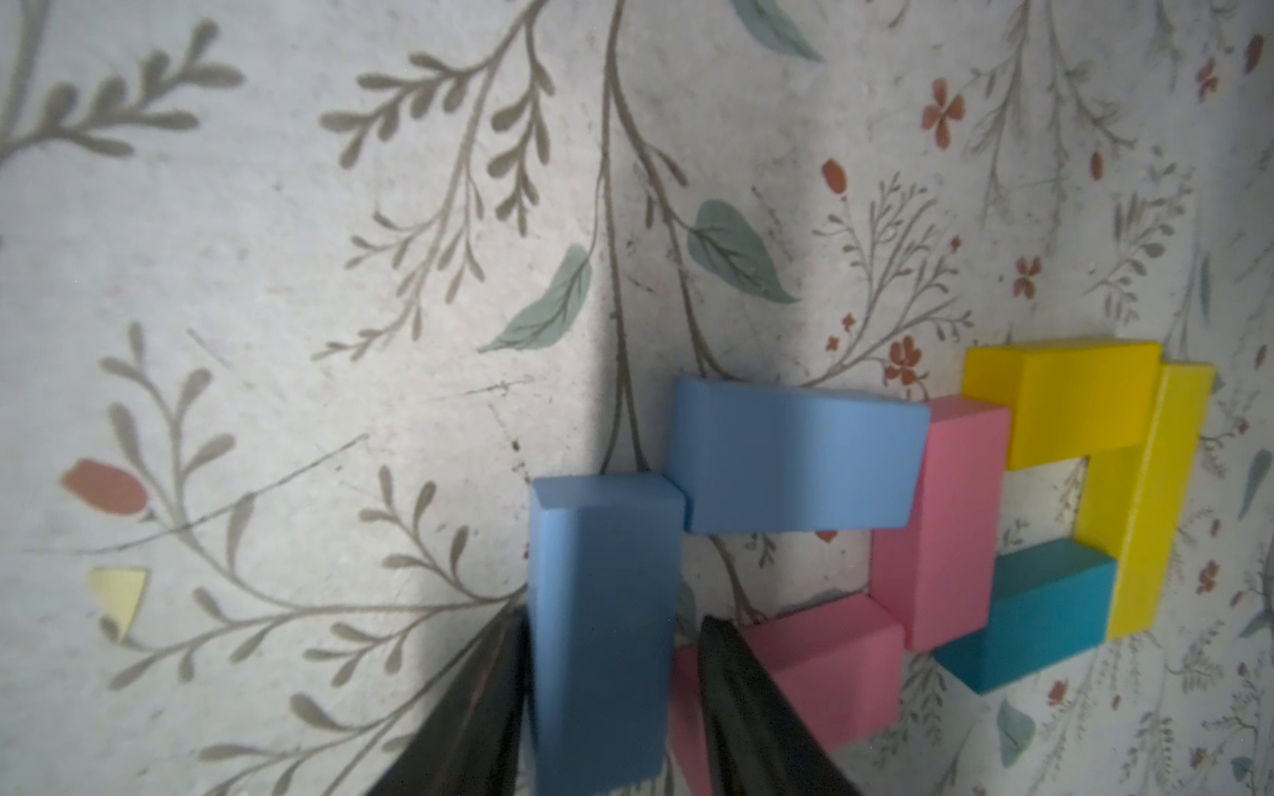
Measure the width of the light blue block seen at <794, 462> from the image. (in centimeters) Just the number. 3.0
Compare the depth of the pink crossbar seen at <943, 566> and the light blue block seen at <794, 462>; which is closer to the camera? light blue block
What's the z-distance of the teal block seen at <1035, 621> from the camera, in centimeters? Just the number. 13.6
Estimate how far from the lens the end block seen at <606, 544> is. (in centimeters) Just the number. 8.1
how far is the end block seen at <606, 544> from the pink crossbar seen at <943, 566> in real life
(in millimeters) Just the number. 97
